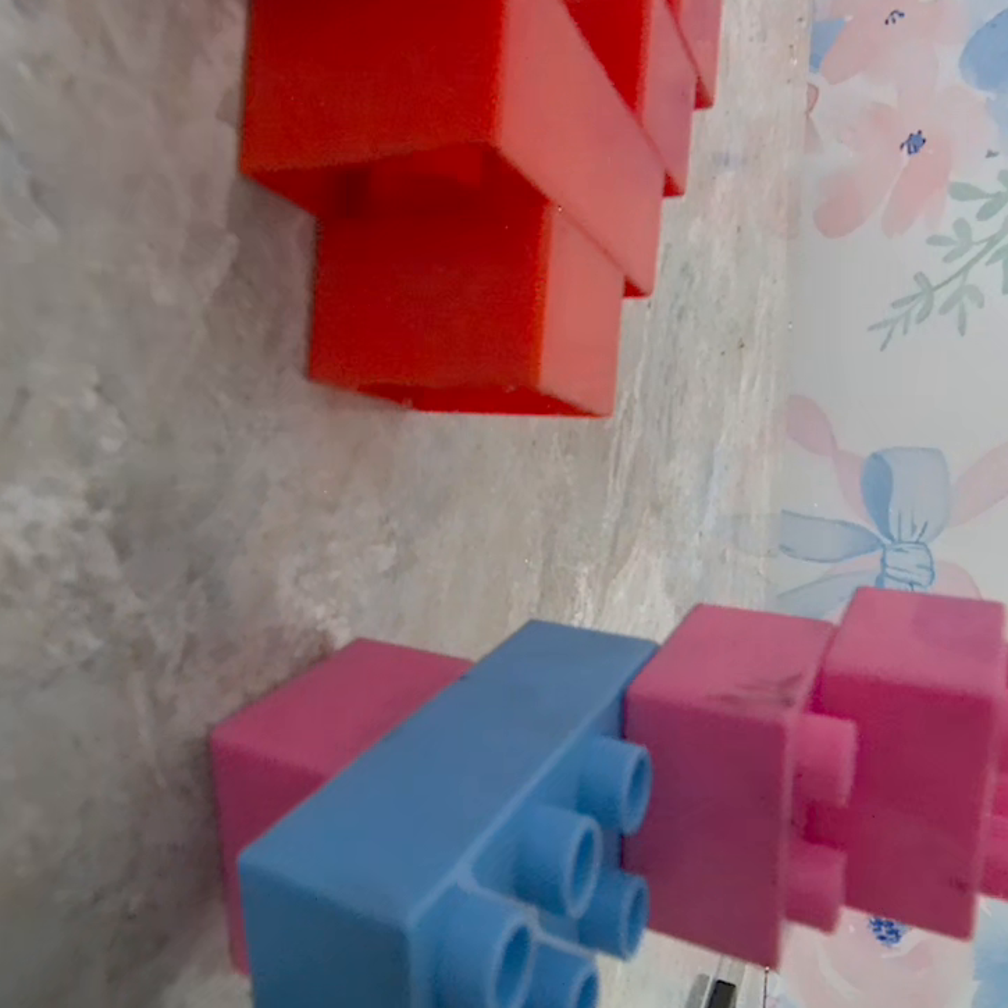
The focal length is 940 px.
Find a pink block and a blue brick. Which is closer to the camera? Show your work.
Pink block: at (316, 723), depth ≈ 10.7 cm
Blue brick: at (435, 891), depth ≈ 7.6 cm
Depths: 7.6 < 10.7
Closer to the camera: blue brick
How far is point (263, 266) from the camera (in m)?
0.104
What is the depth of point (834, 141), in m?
0.562
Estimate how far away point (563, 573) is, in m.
0.203
